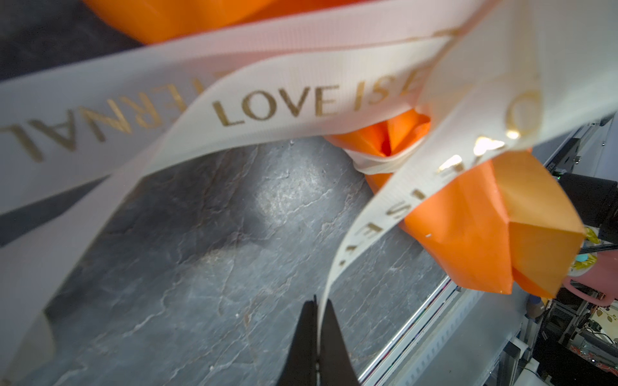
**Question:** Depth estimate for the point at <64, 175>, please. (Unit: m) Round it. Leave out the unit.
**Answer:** 0.07

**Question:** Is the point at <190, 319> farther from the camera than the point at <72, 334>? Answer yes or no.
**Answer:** Yes.

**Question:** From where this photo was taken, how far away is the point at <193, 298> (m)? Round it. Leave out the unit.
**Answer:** 0.11

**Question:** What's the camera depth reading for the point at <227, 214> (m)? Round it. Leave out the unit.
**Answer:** 0.11

